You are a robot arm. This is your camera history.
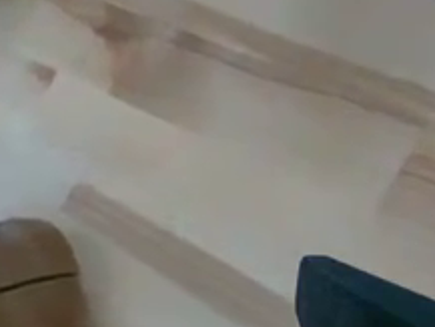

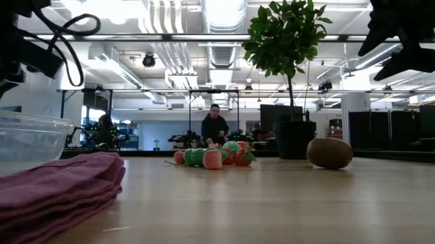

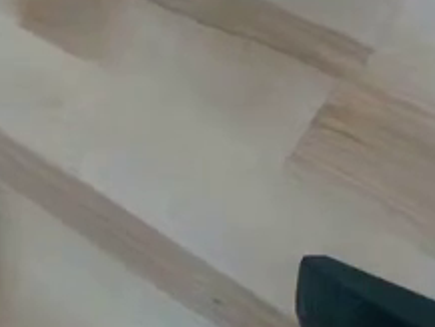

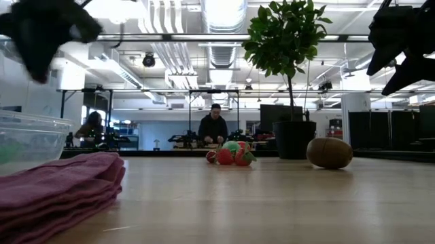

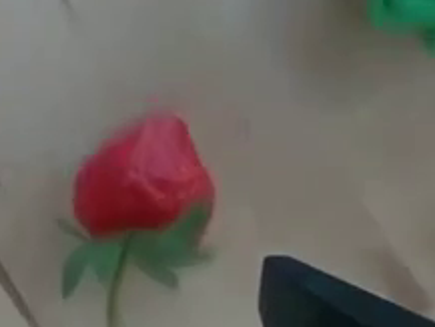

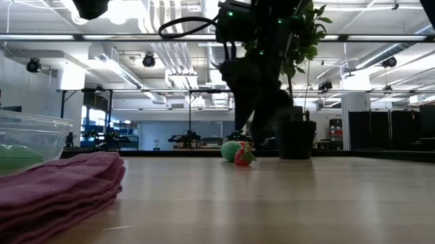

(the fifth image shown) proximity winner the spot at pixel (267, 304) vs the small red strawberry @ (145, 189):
spot at pixel (267, 304)
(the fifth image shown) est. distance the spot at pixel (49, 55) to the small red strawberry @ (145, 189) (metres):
0.05
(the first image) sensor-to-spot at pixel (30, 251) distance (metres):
0.27
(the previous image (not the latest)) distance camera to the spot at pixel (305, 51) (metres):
0.17
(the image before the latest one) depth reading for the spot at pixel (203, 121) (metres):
0.17
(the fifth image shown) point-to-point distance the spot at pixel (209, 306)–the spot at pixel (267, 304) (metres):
0.06
